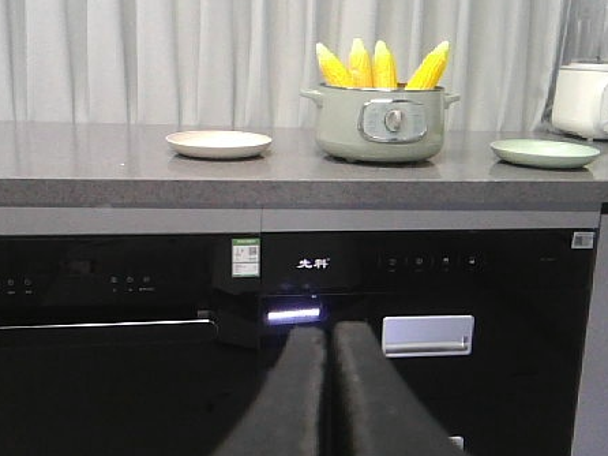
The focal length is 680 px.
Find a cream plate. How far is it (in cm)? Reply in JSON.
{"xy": [203, 144], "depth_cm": 129.5}
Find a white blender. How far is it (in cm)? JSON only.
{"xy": [604, 89], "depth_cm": 156.5}
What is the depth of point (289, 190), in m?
1.071
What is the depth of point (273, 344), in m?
1.142
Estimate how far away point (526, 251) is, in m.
1.175
